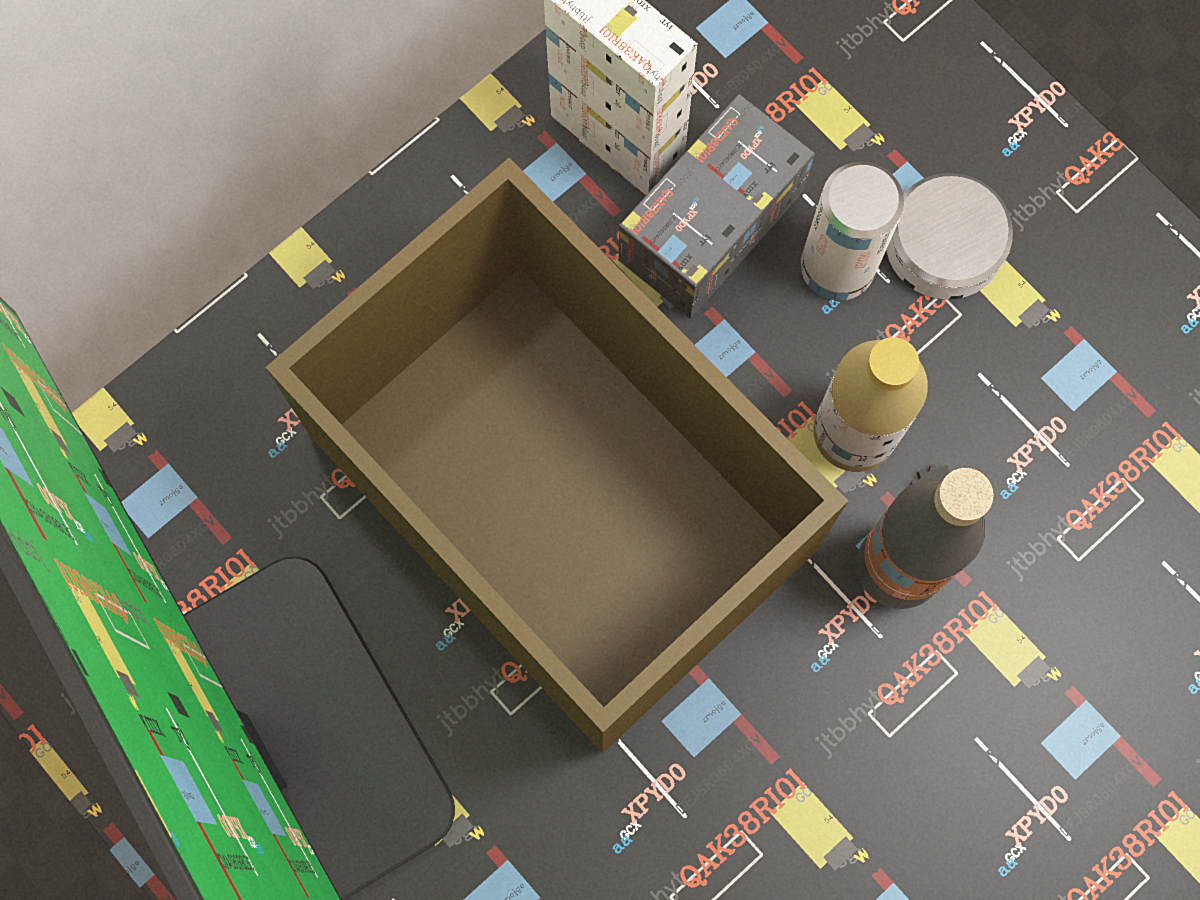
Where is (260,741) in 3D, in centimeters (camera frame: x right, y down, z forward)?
(-22.4, 19.2, 118.5)

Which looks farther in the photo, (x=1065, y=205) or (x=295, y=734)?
(x=1065, y=205)

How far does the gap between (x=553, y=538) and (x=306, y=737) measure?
213mm

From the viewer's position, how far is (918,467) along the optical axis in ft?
4.098

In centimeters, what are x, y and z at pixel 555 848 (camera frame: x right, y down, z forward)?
(-2.9, 26.4, 118.8)

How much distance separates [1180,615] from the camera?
1.224m

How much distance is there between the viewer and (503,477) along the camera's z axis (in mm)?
1244

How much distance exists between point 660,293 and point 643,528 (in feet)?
0.559

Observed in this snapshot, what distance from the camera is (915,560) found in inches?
42.74

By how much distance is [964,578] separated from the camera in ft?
4.037

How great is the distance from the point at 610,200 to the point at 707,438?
0.209 m

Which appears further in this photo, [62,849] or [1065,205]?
[62,849]

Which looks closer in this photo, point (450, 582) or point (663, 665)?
point (663, 665)

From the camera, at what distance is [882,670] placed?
47.86 inches

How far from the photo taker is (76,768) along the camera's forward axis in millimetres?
1200

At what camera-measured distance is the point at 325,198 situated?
1867 mm

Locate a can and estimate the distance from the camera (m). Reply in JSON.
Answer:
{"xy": [851, 230], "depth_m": 1.149}

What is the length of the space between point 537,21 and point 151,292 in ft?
1.645
